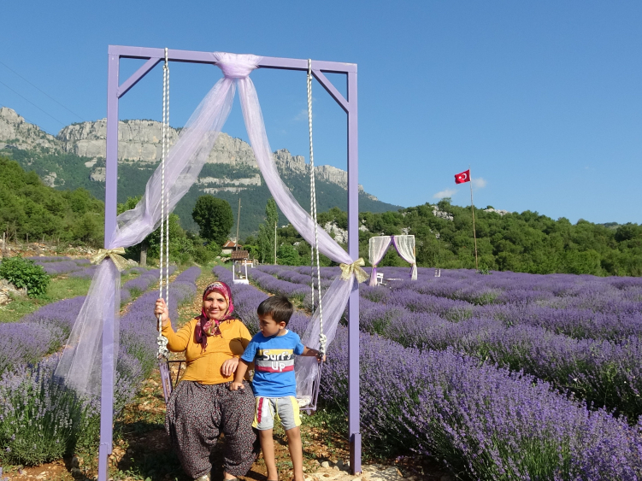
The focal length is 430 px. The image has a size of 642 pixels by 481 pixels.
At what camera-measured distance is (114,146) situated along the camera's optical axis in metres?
2.10

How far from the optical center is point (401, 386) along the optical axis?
2.36 meters

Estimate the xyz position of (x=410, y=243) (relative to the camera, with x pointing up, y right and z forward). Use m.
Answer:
(-0.12, 3.11, 14.91)

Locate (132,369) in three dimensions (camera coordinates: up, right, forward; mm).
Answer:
(-921, -1343, 3018)

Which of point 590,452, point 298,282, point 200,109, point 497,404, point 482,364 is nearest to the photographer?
point 590,452

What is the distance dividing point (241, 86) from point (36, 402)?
1.96m

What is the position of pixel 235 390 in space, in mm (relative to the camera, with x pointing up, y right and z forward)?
(-714, -406, 2018)

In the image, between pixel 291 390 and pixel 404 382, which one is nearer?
pixel 291 390

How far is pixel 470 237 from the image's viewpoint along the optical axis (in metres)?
38.8

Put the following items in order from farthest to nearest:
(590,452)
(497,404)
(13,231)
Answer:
(13,231)
(497,404)
(590,452)

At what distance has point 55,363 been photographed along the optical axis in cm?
268

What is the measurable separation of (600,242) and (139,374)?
37966 mm

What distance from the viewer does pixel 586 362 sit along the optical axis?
9.86 feet

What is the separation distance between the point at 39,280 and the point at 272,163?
844 cm

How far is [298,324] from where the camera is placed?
4.65 meters

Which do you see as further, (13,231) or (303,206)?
(13,231)

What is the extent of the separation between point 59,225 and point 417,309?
108 feet

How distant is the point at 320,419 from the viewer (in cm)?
299

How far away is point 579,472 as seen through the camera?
1481 millimetres

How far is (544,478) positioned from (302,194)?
5.79ft

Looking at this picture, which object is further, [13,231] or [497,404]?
[13,231]

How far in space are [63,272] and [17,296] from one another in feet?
27.4

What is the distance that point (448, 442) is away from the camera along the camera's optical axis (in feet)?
6.69
